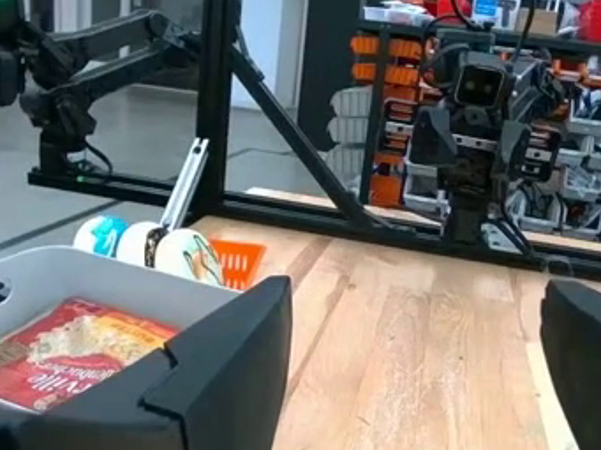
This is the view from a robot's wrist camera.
Q1. quick one: wrist camera frame, up or down for the fingers to point at the red food packet at pixel x=57, y=348
A1. down

Q2. how far do I still have to push forward to be even with the red food packet at pixel x=57, y=348
Use mm.
A2. approx. 211 mm

Q3. Is the red food packet at pixel x=57, y=348 to your left, gripper-wise?
A3. yes

